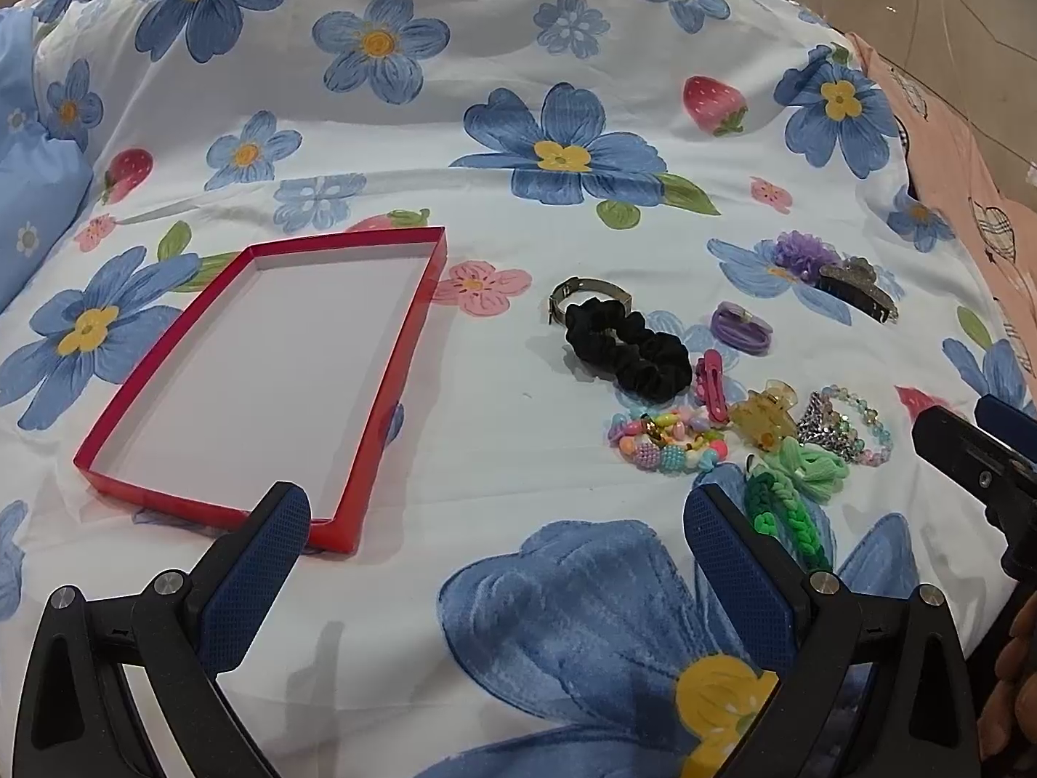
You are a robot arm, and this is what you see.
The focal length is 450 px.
Q1. camera to the red-rimmed box distance pls
Give it in cm.
A1. I'd say 30.1 centimetres.

Q2. Tell me the actual length of the black scrunchie. Give it in cm.
A2. Approximately 9.2 centimetres.

Q3. Which is at a greater distance from the camera, the black scrunchie or the flowered sheet located at x=524, y=650?
A3. I think the black scrunchie.

